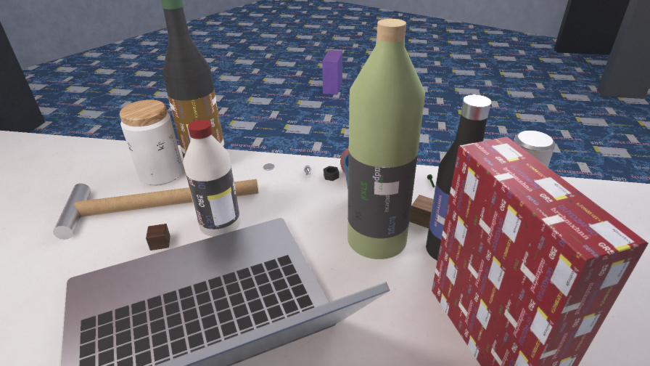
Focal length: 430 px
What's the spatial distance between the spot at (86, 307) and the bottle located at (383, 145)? 41.4 cm
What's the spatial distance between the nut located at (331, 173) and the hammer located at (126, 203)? 33.8 cm
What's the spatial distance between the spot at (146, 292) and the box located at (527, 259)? 44.8 cm
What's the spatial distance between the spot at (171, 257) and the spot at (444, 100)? 218.4 cm
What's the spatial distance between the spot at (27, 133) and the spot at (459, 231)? 92.0 cm
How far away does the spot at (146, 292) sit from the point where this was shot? 55.1 cm
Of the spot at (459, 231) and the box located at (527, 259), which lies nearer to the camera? the box located at (527, 259)
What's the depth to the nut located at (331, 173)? 75.6 cm
